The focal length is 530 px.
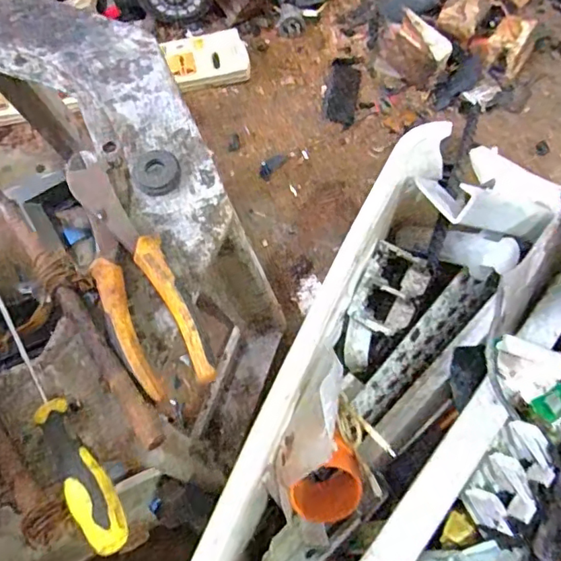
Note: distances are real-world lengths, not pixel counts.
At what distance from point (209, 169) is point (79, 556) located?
18.26 inches

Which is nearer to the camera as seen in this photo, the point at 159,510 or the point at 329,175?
the point at 159,510

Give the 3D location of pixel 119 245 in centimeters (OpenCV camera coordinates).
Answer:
(-10.3, -2.3, 33.3)

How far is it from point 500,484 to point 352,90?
56.2cm

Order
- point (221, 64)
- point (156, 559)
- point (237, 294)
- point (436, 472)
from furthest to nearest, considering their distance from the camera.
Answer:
point (221, 64), point (156, 559), point (237, 294), point (436, 472)

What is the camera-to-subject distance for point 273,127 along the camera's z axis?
773 mm

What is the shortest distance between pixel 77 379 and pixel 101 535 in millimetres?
87

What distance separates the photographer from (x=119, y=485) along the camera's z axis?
23.50 inches

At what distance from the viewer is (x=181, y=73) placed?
73.5 centimetres

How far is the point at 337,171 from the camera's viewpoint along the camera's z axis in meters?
0.76

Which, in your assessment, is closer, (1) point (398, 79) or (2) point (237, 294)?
(2) point (237, 294)

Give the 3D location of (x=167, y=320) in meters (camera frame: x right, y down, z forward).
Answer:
(-0.070, 0.024, 0.327)

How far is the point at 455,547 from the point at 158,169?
1.280 ft

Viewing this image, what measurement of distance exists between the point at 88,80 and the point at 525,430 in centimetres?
45.0

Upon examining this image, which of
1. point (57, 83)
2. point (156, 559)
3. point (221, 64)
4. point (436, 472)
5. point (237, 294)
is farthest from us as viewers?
point (221, 64)

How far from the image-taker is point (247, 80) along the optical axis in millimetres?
765

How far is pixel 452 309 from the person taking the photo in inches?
21.18

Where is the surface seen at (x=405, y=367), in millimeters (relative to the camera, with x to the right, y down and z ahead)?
(117, 81, 516)

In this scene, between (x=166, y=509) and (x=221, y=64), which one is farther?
(x=221, y=64)

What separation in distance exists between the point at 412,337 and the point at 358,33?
21.44 inches

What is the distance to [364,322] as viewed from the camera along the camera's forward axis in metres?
0.50

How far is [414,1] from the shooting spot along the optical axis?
810 mm

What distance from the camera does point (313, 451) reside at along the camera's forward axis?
0.42 metres
